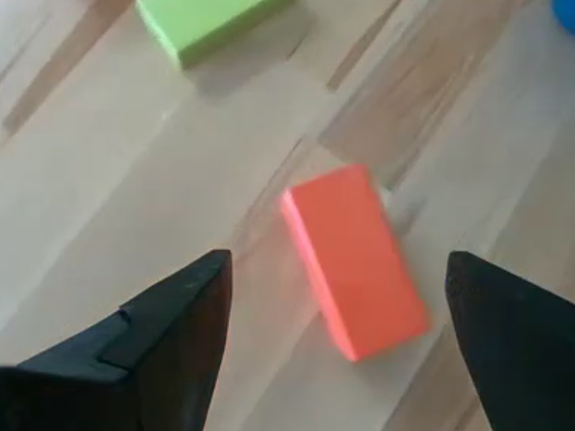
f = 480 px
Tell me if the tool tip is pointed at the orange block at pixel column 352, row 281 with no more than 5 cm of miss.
Yes.
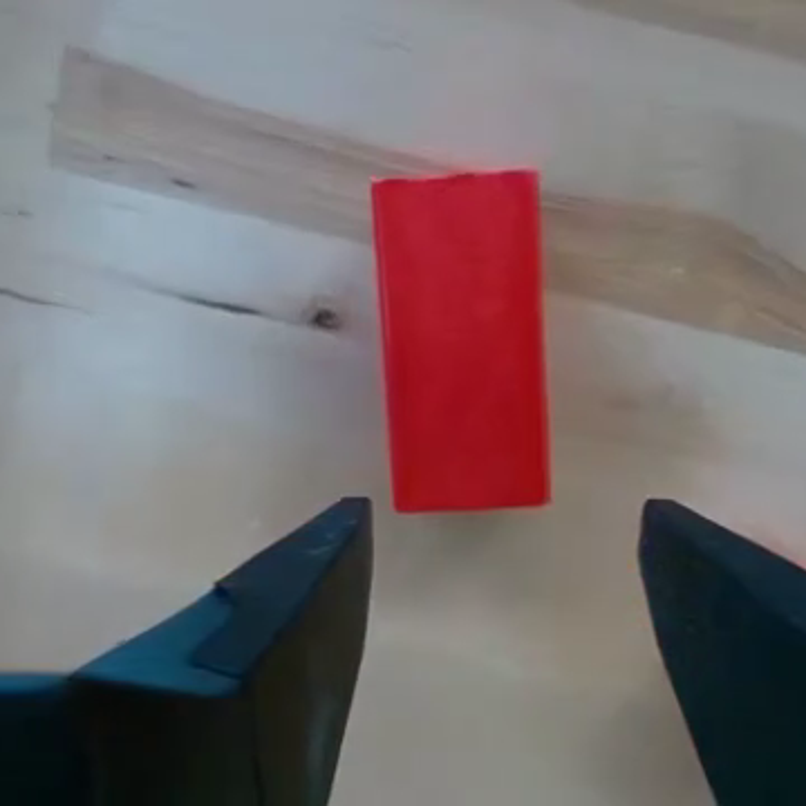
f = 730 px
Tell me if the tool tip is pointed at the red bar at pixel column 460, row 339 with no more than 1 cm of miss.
No.
